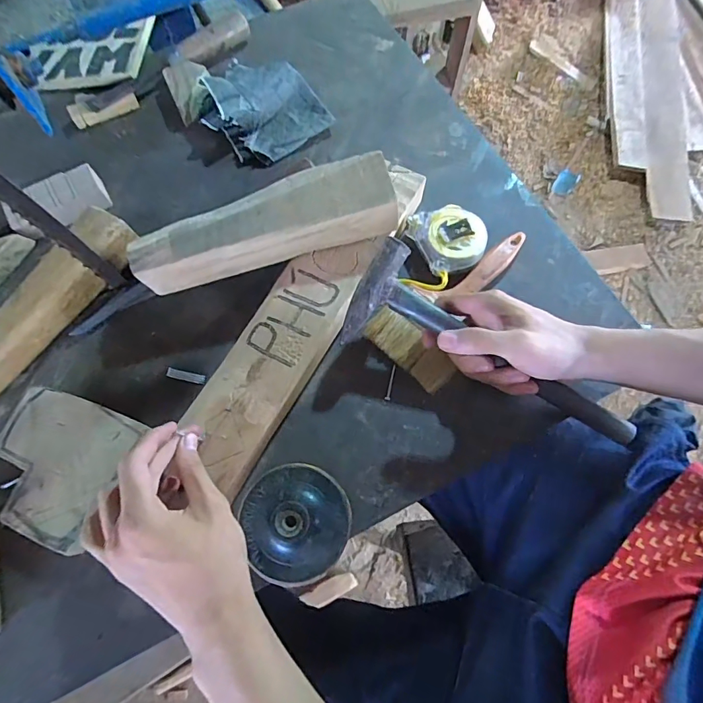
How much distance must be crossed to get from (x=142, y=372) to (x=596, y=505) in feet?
1.403

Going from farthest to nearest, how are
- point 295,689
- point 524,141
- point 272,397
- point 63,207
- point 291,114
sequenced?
point 524,141 → point 291,114 → point 63,207 → point 272,397 → point 295,689

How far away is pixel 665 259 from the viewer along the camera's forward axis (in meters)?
1.330

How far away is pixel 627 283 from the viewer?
1.317 metres

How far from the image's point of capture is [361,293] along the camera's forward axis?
374mm

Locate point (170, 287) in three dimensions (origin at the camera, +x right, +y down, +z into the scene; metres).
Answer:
(-0.168, -0.059, 0.416)

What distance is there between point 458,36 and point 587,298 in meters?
1.007

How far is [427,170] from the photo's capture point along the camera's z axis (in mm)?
507

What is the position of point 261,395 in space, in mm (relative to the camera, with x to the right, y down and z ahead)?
(-75, 37, 378)

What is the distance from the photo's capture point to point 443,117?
540 millimetres

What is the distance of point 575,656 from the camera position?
0.346 m

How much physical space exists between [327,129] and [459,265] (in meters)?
0.231

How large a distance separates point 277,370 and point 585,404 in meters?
0.269

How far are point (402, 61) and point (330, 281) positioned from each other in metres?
0.354

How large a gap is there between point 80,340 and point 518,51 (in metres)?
1.794

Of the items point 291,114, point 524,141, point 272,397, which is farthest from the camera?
point 524,141

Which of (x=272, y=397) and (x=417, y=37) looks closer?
(x=272, y=397)

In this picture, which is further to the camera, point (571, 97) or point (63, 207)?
point (571, 97)

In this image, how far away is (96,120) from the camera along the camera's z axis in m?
0.533

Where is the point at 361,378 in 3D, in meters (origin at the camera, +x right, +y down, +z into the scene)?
(0.009, 0.025, 0.413)

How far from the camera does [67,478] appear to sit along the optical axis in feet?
1.205

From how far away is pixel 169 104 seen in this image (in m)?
0.533
